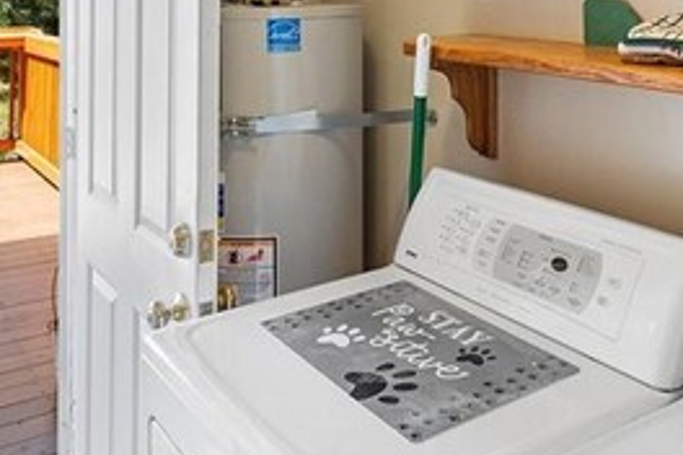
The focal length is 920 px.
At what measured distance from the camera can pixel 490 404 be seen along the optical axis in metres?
1.21

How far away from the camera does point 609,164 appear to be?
5.44 ft

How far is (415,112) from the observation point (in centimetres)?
182

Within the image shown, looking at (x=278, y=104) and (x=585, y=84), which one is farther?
(x=278, y=104)

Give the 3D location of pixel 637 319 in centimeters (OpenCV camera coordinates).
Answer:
(42, 13, 128)

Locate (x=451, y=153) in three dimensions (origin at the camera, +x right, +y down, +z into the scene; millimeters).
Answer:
(250, -168, 2051)

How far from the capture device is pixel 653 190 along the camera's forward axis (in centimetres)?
158

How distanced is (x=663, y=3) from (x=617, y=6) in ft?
0.32

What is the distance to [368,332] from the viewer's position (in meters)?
1.45

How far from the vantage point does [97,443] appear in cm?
225

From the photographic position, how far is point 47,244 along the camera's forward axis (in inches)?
198

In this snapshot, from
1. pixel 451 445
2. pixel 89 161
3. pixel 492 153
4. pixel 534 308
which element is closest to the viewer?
pixel 451 445

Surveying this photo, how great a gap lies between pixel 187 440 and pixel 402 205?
1.01 m

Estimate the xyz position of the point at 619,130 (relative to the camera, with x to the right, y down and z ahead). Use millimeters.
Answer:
(507, -177, 1628)

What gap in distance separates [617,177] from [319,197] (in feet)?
2.33

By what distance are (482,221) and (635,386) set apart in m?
0.44

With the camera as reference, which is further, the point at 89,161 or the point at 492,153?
the point at 89,161

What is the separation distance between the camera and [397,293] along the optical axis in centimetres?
161

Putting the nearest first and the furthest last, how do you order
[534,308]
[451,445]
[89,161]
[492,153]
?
[451,445] < [534,308] < [492,153] < [89,161]

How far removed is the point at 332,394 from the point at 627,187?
71 centimetres

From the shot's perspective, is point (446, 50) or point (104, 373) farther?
point (104, 373)

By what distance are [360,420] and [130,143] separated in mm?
979

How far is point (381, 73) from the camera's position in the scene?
228cm
